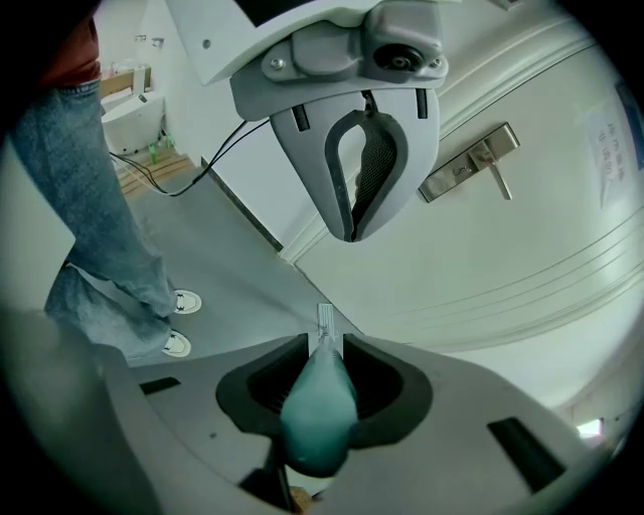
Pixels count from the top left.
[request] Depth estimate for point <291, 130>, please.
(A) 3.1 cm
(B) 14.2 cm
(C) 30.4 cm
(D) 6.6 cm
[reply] (D)
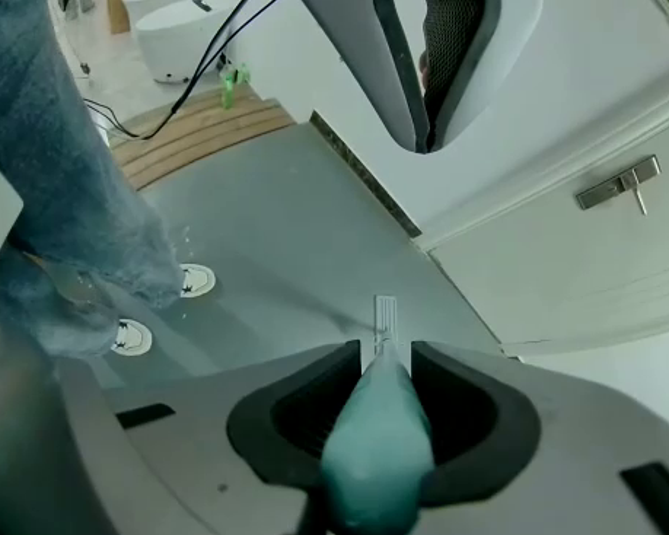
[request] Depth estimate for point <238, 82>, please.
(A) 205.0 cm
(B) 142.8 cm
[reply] (B)
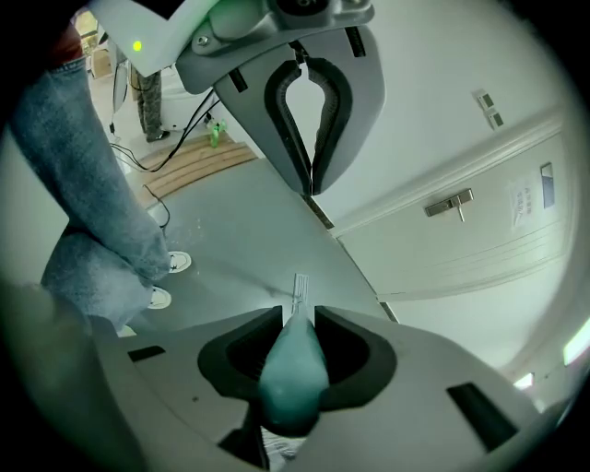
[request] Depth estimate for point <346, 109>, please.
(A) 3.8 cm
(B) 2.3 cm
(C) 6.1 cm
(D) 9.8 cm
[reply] (C)
